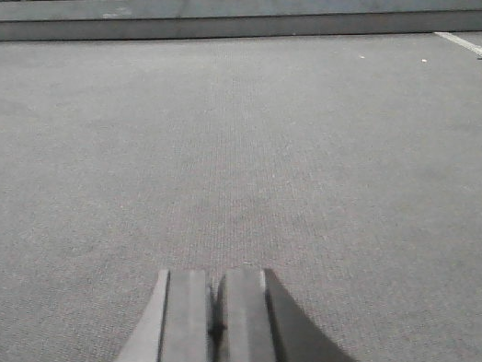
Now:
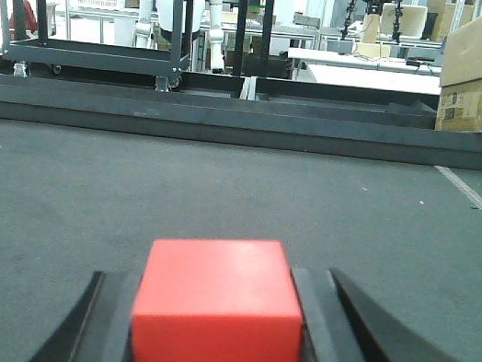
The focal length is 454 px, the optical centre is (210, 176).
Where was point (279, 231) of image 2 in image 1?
[273, 98]
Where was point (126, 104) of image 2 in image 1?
[94, 7]
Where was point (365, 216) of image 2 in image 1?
[365, 77]
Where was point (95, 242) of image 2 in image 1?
[71, 127]
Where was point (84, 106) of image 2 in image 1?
[48, 15]
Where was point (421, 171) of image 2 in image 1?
[421, 37]
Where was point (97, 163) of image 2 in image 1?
[70, 66]
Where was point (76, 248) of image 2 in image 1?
[51, 133]
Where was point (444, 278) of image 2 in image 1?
[457, 115]
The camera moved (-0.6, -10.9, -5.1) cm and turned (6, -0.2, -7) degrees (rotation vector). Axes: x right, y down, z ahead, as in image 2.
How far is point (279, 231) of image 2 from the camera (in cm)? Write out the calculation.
Match in image 1: (273, 98)
Lens distortion: small
Without the rotation = (273, 98) rotated by (-6, 0.2, 7) degrees = (280, 154)
Shift in y = 154 - 231 = -77 px
Pixels from centre = 154 - 176 = -22 px
Depth = (focal length · move down - pixels from centre · move ahead) / shift = (454 · (-10.9) - (-22) · (-5.1)) / (-77) = (-4948.6 - 112.2) / (-77) = -5060.8 / (-77) = 65.7 cm
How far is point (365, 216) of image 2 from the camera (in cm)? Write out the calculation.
Match in image 1: (365, 77)
Lens distortion: small
Without the rotation = (365, 77) rotated by (-6, 0.2, 7) degrees = (372, 145)
Shift in y = 145 - 216 = -71 px
Pixels from centre = 145 - 176 = -31 px
Depth = (focal length · move down - pixels from centre · move ahead) / shift = (454 · (-10.9) - (-31) · (-5.1)) / (-71) = (-4948.6 - 158.1) / (-71) = -5106.7 / (-71) = 71.9 cm
